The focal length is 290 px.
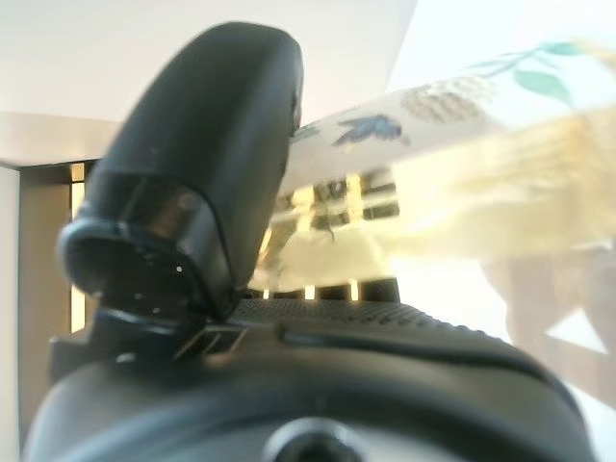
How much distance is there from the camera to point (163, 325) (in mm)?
52

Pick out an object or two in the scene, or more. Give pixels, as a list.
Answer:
- bottle (461,183)

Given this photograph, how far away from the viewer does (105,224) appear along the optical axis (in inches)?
1.71

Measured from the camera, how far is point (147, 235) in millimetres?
43
